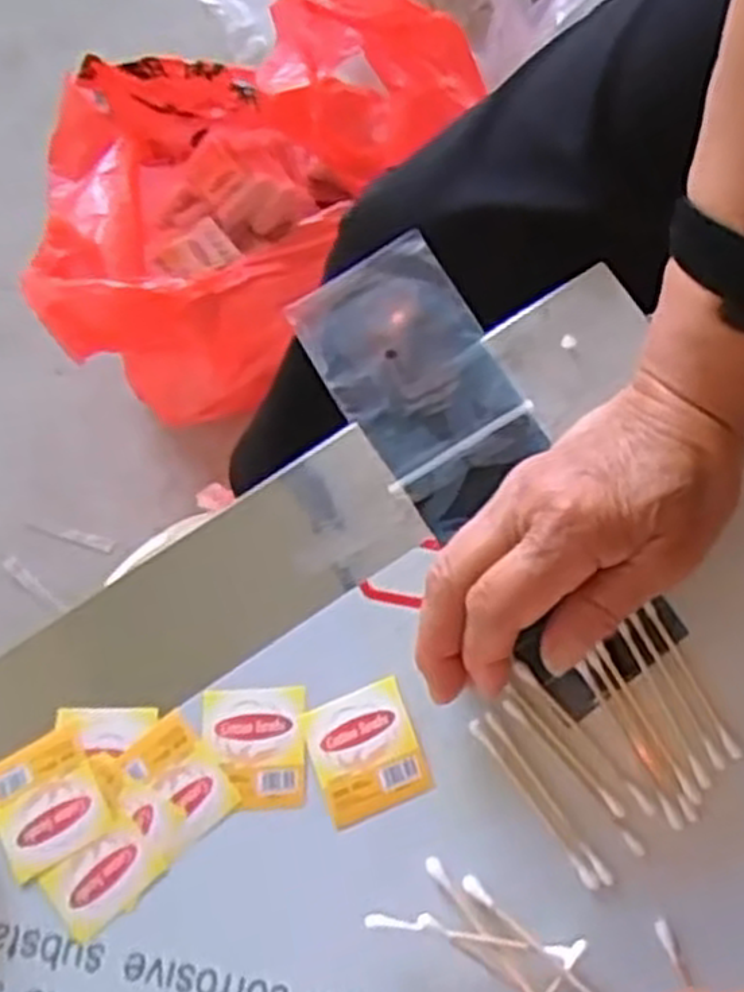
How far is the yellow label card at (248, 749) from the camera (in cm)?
37.3
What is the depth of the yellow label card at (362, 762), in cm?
37.1
